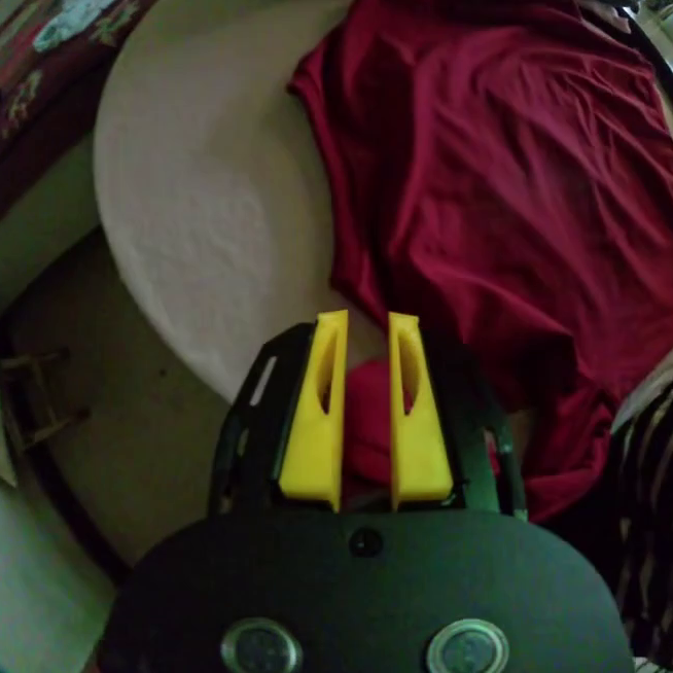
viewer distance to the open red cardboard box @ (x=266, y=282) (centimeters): Not found
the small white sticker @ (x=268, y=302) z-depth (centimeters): Small white sticker not found
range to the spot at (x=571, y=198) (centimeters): 18.6
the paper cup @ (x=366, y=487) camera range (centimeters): No paper cup in this image
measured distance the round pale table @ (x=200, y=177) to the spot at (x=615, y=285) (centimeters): 38.3
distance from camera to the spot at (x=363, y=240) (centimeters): 18.1
